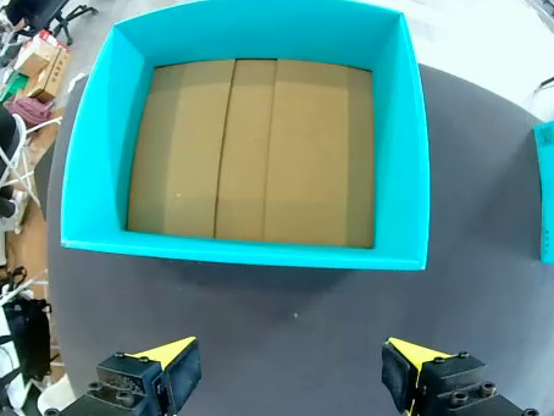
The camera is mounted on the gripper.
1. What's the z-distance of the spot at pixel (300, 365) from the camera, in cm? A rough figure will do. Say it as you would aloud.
thirty-two centimetres
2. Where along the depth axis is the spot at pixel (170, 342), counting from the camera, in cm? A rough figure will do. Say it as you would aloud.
thirty-three centimetres
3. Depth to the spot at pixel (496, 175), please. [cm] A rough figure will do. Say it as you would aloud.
thirty-three centimetres
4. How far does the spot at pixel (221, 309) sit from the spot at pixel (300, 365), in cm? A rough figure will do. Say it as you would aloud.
fourteen centimetres
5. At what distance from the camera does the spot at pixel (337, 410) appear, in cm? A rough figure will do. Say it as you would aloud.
thirty-one centimetres
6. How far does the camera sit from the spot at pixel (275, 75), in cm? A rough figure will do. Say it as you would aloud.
thirty-six centimetres
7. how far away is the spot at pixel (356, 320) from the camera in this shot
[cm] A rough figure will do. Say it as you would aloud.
thirty-three centimetres
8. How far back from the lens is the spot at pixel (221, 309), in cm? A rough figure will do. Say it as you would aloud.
thirty-four centimetres
